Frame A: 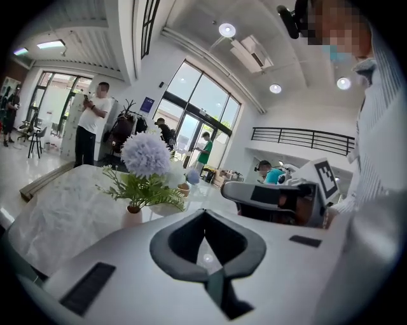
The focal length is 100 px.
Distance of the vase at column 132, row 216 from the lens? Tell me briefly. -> About 0.17 m.
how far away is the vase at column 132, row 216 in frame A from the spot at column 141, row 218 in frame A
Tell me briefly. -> Roughly 0.03 m in a straight line.
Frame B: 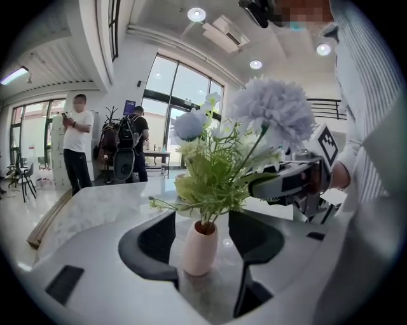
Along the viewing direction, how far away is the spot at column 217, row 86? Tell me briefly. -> That's 4.18 m.
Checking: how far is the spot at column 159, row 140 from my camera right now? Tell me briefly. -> The camera is 3.22 m from the spot at column 159, row 140.
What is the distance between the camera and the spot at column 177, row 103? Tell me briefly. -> 3.24 m.
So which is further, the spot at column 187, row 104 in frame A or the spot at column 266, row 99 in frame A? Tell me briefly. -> The spot at column 266, row 99 in frame A is farther.
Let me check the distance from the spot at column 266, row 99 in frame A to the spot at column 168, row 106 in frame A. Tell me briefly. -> roughly 5.59 m
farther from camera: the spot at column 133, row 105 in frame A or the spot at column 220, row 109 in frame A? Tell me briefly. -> I think the spot at column 220, row 109 in frame A.
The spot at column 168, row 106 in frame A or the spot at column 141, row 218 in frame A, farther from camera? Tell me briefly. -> The more distant is the spot at column 168, row 106 in frame A.
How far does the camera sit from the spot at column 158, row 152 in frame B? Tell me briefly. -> About 2.27 m.
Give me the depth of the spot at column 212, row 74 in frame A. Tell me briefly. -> 3.33 m or so.
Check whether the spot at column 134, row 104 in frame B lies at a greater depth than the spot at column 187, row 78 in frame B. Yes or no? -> no
